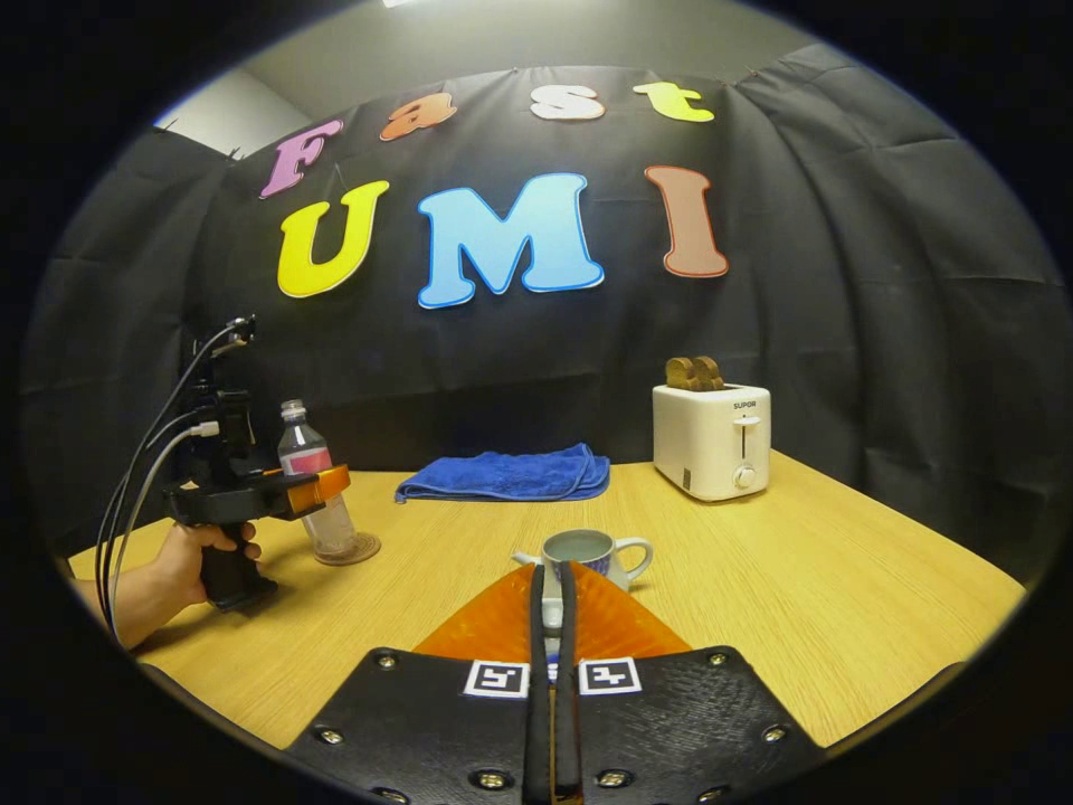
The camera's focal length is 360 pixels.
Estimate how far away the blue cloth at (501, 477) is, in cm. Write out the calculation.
True size: about 36.0 cm
Edge pixels: (400, 485), (608, 469)
Apparent size = sqrt((608 - 400)^2 + (485 - 469)^2) = 209 px
Distance = focal length * true size / apparent size = 360 * 36.0 / 209 = 62.0 cm
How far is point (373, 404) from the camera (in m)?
0.681
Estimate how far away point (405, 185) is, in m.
0.604
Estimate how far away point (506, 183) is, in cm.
60.3
